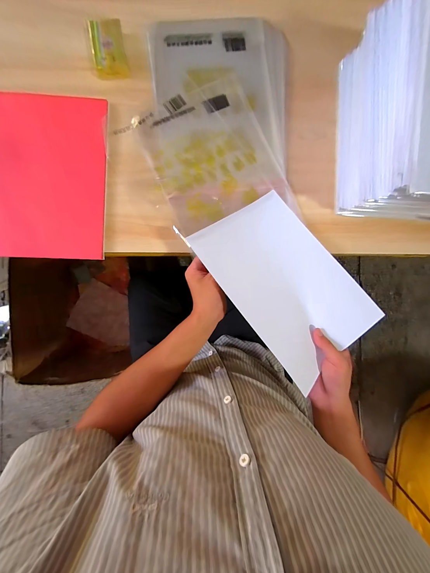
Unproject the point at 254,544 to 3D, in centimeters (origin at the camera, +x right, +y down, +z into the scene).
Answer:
(2.9, 19.2, 16.3)

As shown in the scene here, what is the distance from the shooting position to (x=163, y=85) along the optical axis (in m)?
0.414

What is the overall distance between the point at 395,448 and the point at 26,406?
6.324 feet

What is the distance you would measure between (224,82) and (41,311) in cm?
89.7

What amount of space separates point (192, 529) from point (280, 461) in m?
0.100

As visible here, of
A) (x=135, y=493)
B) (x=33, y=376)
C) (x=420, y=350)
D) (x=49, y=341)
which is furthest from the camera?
(x=420, y=350)

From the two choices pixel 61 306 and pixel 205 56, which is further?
pixel 61 306

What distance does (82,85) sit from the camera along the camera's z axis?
458 millimetres

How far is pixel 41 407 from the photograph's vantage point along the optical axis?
112.0 cm

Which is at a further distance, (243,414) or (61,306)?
(61,306)

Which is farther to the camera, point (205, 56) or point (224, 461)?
point (205, 56)

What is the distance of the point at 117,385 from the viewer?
1.082 ft

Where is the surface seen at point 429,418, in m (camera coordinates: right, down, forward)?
(1.062, 0.654, 1.083)

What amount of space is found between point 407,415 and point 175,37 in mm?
1790

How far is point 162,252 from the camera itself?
1.365ft

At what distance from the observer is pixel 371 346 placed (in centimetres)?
128.5

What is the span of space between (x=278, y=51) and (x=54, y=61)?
44.8 cm

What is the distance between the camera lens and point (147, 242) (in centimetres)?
41.2

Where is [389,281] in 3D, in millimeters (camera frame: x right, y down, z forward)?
(1001, -30, 1252)

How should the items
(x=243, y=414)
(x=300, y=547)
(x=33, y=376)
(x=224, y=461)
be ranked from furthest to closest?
(x=33, y=376) > (x=243, y=414) > (x=224, y=461) > (x=300, y=547)

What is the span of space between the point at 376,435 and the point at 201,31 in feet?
5.923

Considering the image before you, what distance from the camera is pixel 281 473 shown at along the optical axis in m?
0.212

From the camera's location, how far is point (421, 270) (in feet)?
4.178
